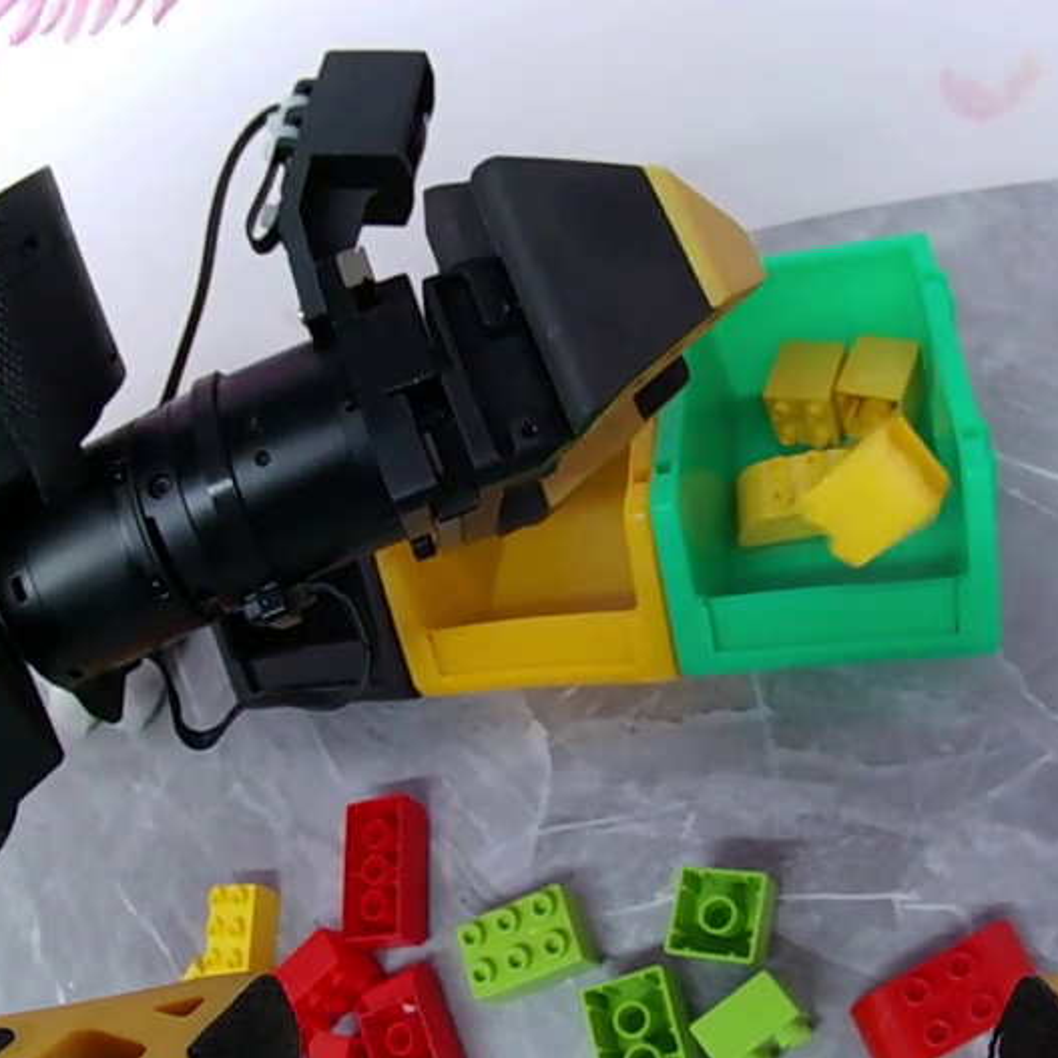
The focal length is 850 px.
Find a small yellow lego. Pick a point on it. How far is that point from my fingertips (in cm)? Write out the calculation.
Where the fingertips would meet: at (661, 1034), depth ≈ 9.0 cm
Small yellow lego: at (800, 388), depth ≈ 36.7 cm
Ahead = object depth - fingertip depth = 36.7 - 9.0 = 27.7 cm
Right of the fingertips ≈ 6.8 cm
Down from the fingertips ≈ -15.0 cm
Distance = √(ahead² + right² + down²) = √(27.7² + 6.8² + (-15.0)²) = 32.2 cm
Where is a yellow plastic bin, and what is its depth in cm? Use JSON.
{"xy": [514, 629], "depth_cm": 33.9}
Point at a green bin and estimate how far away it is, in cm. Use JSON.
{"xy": [759, 607], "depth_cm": 30.4}
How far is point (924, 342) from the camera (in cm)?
35.9
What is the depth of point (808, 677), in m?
0.334
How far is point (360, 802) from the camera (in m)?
0.352
